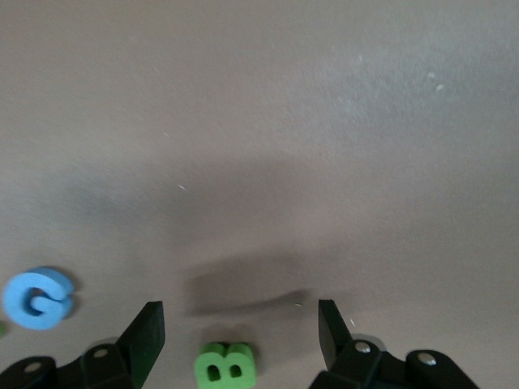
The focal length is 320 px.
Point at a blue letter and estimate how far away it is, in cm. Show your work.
Location: (36, 299)
Edge pixels: (33, 329), (42, 267)
Apparent size = √((42 − 33)² + (329 − 267)²) = 63 px
Actual size ≈ 3.2 cm
Depth = focal length × actual size / apparent size = 320 × 3.2 / 63 = 16.3 cm
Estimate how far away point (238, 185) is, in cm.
15.9
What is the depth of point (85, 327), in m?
0.17
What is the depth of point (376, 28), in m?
0.15
